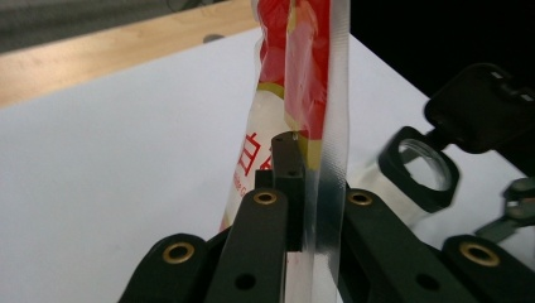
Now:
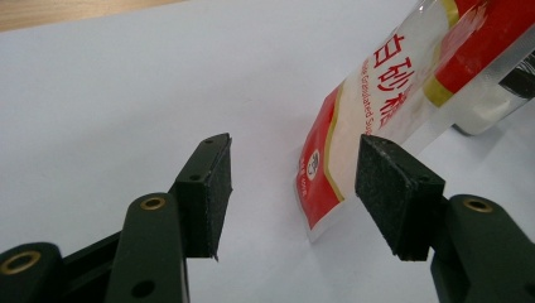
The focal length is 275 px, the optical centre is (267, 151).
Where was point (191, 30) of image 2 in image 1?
[40, 144]
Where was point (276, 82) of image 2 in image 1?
[158, 208]
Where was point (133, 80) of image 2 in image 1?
out of view
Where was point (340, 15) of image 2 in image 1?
[249, 83]
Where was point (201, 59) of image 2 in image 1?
[50, 193]
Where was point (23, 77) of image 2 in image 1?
out of view
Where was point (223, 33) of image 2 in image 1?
[90, 140]
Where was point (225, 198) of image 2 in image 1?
on the gripper
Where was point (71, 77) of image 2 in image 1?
out of view
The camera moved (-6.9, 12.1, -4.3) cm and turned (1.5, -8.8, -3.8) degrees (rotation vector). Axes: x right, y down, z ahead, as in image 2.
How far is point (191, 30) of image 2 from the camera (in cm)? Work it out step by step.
In image 1: (40, 144)
Lens distortion: small
Corrected for the turn = (40, 144) rotated by (-1.5, 8.8, 3.8) degrees = (104, 139)
Parallax in y = 139 - 30 = 109 px
Pixels from centre = 139 - 151 = -12 px
Depth = (focal length * move down - pixels from centre * move ahead) / parallax = (275 * 12.1 - (-12) * (-4.3)) / 109 = (3327.5 - 51.6) / 109 = 3275.9 / 109 = 30.1 cm
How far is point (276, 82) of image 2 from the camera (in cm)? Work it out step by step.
In image 1: (158, 208)
Lens distortion: small
Corrected for the turn = (158, 208) rotated by (-1.5, 8.8, 3.8) degrees = (200, 207)
Parallax in y = 207 - 82 = 125 px
Pixels from centre = 207 - 151 = 56 px
Depth = (focal length * move down - pixels from centre * move ahead) / parallax = (275 * 12.1 - 56 * (-4.3)) / 125 = (3327.5 - (-240.8)) / 125 = 3568.3 / 125 = 28.5 cm
